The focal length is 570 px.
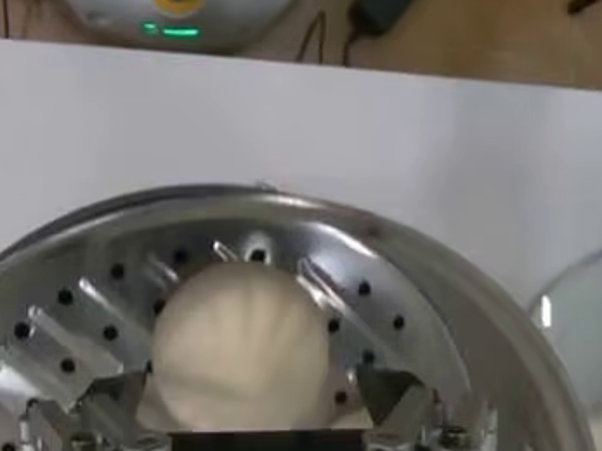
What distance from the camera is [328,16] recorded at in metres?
1.19

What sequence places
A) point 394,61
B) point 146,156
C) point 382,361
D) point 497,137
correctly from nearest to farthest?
point 382,361, point 146,156, point 497,137, point 394,61

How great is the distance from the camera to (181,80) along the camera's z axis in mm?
389

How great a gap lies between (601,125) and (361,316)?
0.32 m

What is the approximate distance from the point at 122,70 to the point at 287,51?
0.83m

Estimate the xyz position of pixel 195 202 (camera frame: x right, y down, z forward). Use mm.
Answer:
(-34, -7, 179)

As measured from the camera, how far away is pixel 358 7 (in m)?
1.18

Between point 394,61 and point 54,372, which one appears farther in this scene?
point 394,61

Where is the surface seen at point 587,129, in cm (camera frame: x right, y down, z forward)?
(22.7, -7.6, 48.8)

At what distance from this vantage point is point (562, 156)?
1.587 ft

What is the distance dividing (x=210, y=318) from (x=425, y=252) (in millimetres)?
85

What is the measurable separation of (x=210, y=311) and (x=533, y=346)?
123 millimetres

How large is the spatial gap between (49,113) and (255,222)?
7.71 inches

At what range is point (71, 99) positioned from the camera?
368 millimetres

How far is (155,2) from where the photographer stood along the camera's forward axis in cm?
86.7

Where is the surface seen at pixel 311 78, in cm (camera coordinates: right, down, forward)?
(0.6, -10.4, 41.7)

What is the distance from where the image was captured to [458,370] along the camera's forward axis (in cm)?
29.1

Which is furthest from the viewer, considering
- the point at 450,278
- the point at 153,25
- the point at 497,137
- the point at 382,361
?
the point at 153,25

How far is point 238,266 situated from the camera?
0.24 metres

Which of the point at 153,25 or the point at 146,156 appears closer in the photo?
the point at 146,156

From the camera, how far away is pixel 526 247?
481mm

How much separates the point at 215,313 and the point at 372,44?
109.6 cm

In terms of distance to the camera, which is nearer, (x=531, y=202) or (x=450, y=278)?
(x=450, y=278)
